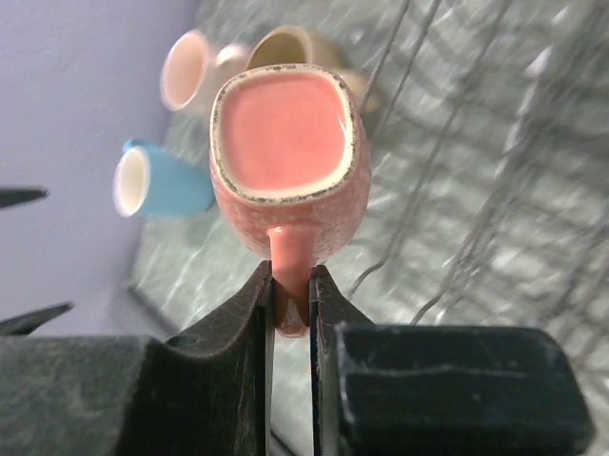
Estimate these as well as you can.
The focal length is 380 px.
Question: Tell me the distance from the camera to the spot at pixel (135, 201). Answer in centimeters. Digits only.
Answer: 47.7

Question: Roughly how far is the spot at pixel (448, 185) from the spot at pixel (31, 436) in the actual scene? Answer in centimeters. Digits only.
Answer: 32.1

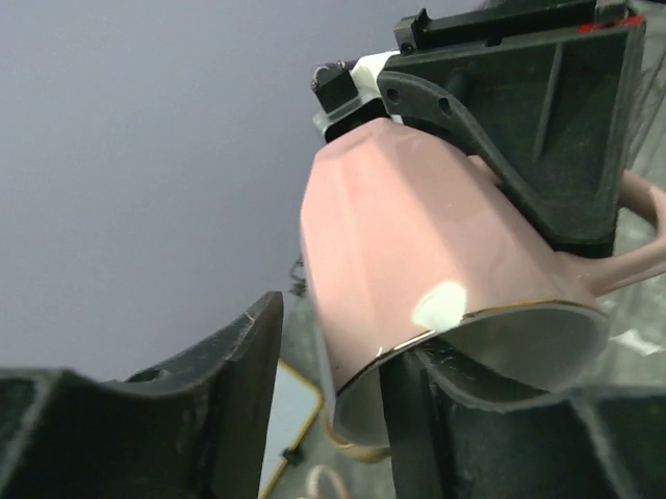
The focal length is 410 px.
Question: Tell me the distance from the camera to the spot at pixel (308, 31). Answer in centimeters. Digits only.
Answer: 78.5

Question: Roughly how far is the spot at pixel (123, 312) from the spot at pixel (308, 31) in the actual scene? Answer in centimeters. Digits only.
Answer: 61.5

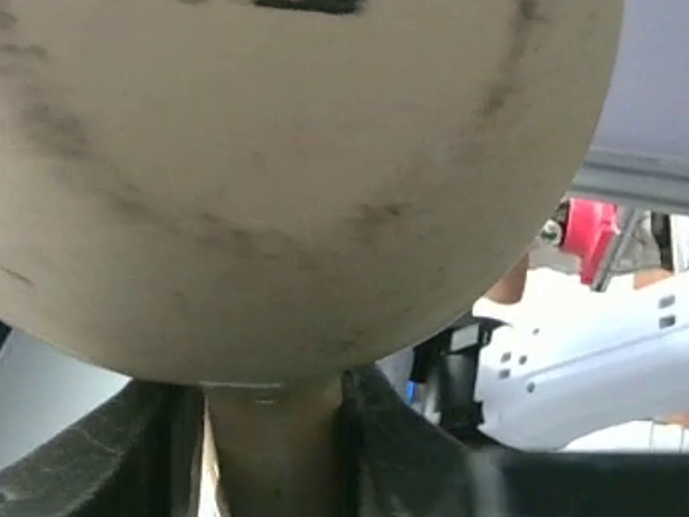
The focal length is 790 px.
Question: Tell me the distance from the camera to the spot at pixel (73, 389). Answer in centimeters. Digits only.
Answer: 359.3

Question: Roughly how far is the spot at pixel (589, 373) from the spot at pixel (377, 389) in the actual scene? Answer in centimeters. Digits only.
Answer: 34.3

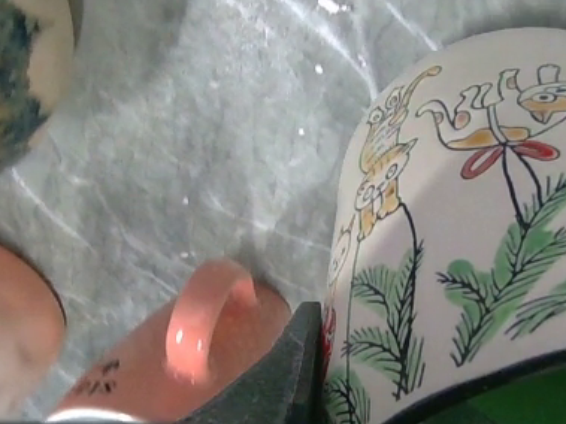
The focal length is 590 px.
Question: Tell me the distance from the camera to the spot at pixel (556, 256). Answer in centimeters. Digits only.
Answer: 7.5

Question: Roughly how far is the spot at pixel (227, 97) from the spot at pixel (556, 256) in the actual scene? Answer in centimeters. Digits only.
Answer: 15.0

